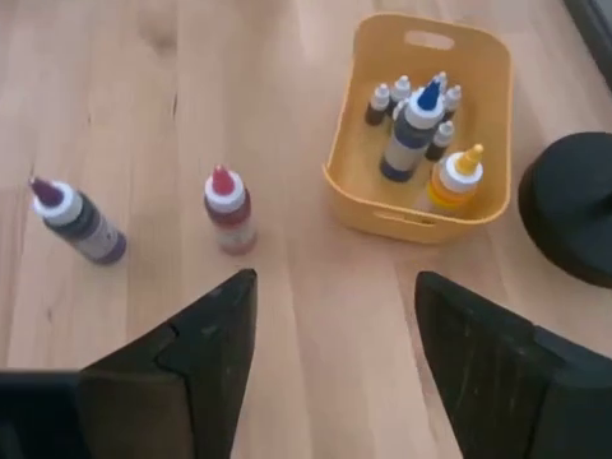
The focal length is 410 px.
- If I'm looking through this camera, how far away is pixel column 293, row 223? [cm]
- Around 38.3 centimetres
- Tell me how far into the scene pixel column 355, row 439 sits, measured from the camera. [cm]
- Around 31.4 centimetres
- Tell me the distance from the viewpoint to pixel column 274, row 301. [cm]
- Around 35.4 centimetres
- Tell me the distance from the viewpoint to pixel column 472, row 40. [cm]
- Around 38.7 centimetres
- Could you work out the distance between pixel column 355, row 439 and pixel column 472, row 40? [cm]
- Around 36.5 centimetres
